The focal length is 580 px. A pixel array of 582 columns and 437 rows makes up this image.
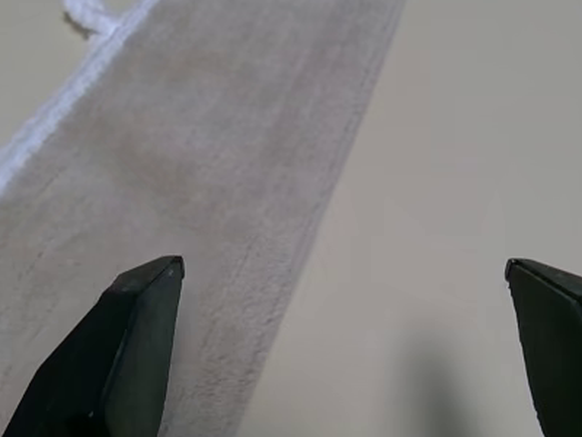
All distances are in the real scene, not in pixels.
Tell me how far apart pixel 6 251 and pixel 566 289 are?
174mm

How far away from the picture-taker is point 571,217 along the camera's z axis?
196 millimetres

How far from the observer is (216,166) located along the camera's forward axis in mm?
213

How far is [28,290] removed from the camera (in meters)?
0.186

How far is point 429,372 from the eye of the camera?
0.166 m

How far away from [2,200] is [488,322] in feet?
0.571

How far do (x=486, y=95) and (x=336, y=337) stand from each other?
12.3 cm

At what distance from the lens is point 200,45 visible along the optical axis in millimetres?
258

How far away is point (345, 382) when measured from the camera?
166 mm

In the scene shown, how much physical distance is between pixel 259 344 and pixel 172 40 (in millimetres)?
154

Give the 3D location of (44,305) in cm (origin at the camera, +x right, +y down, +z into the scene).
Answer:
(-7.8, 2.8, 18.2)

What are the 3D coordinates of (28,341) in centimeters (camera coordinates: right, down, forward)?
(-8.0, 3.8, 17.4)

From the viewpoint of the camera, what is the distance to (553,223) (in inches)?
7.67

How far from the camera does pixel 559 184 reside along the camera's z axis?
20.4 cm

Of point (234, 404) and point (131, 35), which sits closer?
point (234, 404)

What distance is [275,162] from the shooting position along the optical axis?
0.703 feet

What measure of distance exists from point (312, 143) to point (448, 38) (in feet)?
0.289

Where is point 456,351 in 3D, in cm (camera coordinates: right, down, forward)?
(4.9, 3.9, 17.0)

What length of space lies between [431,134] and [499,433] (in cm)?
11.2

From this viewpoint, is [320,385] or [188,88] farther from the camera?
[188,88]
